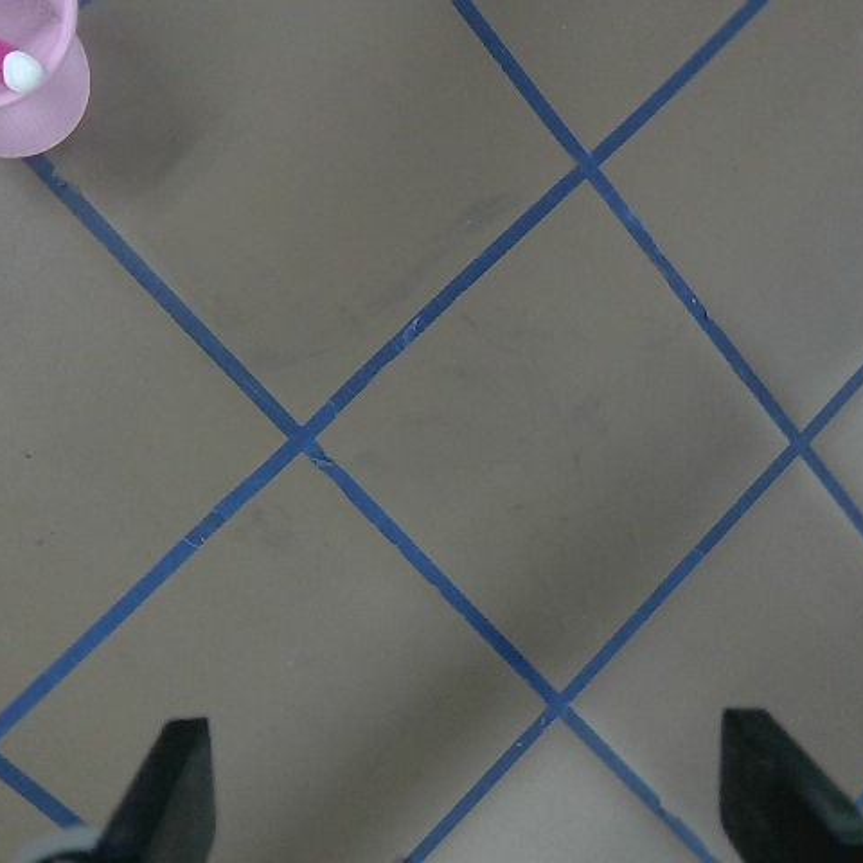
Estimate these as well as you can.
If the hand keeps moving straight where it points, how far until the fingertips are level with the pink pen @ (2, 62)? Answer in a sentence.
The forward distance from the fingertips along the gripper's pointing direction to the pink pen @ (2, 62) is 18.7 cm.
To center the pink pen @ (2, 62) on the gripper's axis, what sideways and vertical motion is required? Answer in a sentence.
The in-plane displacement from the gripper axis to the pink pen @ (2, 62) amounts to 16.8 cm left and 18.3 cm up.
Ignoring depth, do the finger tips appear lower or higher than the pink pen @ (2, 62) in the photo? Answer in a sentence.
The finger tips are lower in the photo.
